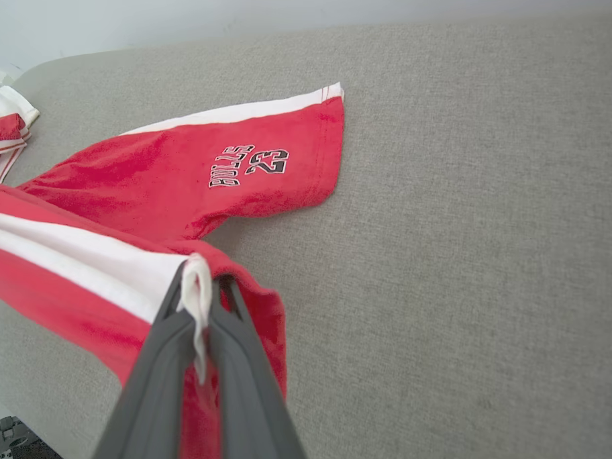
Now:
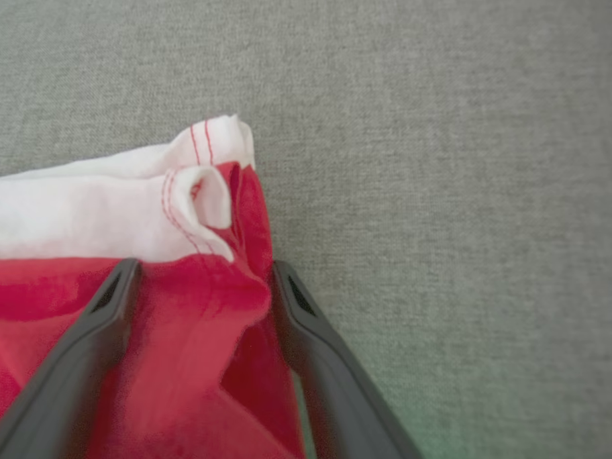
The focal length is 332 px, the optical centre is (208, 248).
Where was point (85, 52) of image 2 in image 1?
[282, 67]
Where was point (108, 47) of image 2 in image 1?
[293, 66]
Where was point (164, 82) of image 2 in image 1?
[314, 79]
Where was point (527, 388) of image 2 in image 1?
[425, 169]
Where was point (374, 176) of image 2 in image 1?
[387, 109]
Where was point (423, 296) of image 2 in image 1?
[394, 143]
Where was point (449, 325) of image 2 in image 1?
[401, 151]
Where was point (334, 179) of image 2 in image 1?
[372, 109]
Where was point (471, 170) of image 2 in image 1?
[422, 108]
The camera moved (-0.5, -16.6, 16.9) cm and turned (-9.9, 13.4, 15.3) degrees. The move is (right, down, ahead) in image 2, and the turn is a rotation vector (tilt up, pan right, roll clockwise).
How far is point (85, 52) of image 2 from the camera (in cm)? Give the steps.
In image 1: (282, 67)
Lens distortion: small
With the camera's turn undone = (282, 67) rotated by (9.9, -13.4, -15.3) degrees = (144, -18)
Shift in y = -18 − 52 = -70 px
Pixels from centre = -18 − 248 = -266 px
Depth = (focal length × move down − pixels from centre × move ahead) / shift = (332 × (-16.6) − (-266) × 16.9) / (-70) = (-5511.2 − (-4495.4)) / (-70) = -1015.8 / (-70) = 14.5 cm
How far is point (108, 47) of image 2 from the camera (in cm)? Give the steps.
In image 1: (293, 66)
Lens distortion: small
With the camera's turn undone = (293, 66) rotated by (9.9, -13.4, -15.3) degrees = (156, -21)
Shift in y = -21 − 47 = -68 px
Pixels from centre = -21 − 248 = -269 px
Depth = (focal length × move down − pixels from centre × move ahead) / shift = (332 × (-16.6) − (-269) × 16.9) / (-68) = (-5511.2 − (-4546.1)) / (-68) = -965.1 / (-68) = 14.2 cm
